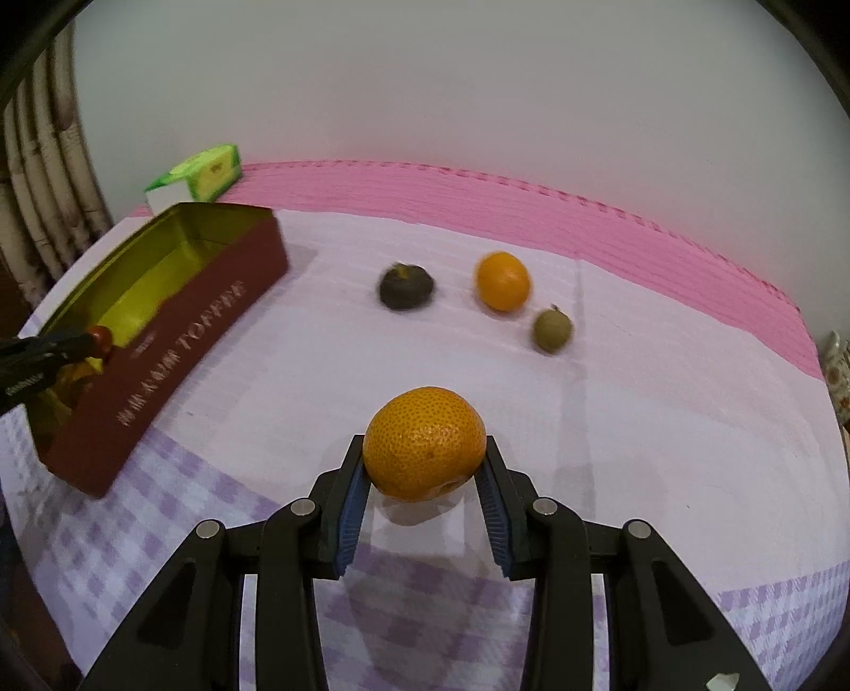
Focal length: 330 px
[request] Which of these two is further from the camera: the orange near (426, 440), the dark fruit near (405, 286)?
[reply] the dark fruit
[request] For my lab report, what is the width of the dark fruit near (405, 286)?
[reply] roughly 1.4 inches
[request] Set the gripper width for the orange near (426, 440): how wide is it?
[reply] roughly 1.5 inches
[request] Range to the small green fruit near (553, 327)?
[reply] roughly 7.0 inches
